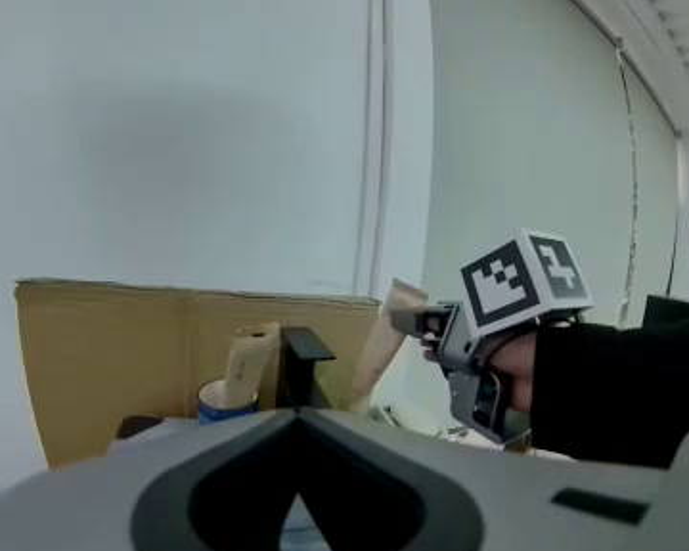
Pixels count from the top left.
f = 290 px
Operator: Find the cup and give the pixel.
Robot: (224, 398)
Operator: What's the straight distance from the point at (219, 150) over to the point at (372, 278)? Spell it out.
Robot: Three hundred thirty-seven millimetres
